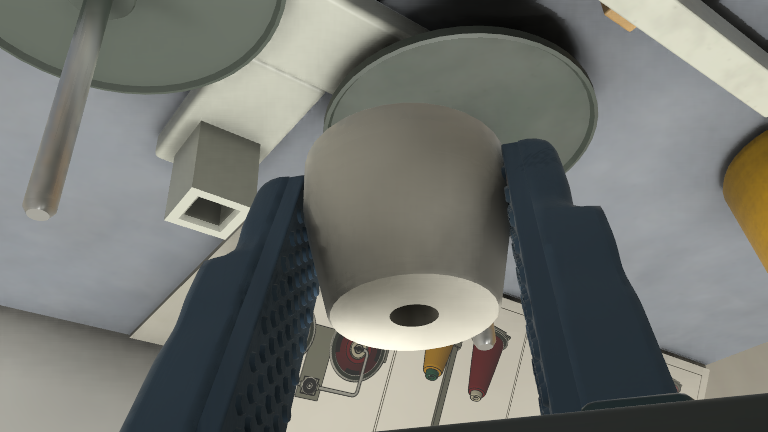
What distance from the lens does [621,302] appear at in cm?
9.5

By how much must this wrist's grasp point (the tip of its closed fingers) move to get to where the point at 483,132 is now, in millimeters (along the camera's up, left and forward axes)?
(13, -14, -15)

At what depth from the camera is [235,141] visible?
12.55 inches

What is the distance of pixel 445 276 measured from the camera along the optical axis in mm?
121

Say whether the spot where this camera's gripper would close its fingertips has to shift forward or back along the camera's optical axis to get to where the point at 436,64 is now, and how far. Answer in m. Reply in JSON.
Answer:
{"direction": "forward", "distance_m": 0.122}

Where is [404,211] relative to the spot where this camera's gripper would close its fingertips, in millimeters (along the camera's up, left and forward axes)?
(-3, 2, -29)

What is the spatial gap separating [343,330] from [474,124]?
0.152 ft

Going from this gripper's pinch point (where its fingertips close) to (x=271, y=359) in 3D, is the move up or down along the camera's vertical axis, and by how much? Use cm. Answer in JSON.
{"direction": "down", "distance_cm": 2.6}

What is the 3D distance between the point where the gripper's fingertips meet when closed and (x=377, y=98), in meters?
0.143

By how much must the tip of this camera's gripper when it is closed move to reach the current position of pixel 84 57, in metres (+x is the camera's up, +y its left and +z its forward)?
(0.041, 0.090, 0.051)

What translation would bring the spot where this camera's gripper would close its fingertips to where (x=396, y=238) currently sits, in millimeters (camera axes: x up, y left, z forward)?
(-7, 3, -31)

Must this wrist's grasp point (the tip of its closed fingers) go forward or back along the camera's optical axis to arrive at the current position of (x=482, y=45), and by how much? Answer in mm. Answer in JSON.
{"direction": "forward", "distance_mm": 114}

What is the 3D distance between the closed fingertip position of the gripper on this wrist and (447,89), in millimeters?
142

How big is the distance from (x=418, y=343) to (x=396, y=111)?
46 mm

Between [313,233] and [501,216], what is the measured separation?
0.116ft

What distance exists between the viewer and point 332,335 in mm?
411

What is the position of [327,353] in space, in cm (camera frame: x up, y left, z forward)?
(-7.8, 3.2, 40.9)

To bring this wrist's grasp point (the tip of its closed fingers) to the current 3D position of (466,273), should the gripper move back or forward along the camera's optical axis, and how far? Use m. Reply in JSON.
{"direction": "back", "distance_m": 0.031}

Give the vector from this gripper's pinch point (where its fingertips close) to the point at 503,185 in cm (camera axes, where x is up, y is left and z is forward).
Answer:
(0.2, -1.7, -1.6)

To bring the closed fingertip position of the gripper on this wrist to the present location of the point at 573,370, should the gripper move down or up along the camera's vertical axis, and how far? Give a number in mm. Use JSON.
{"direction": "down", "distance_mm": 22}
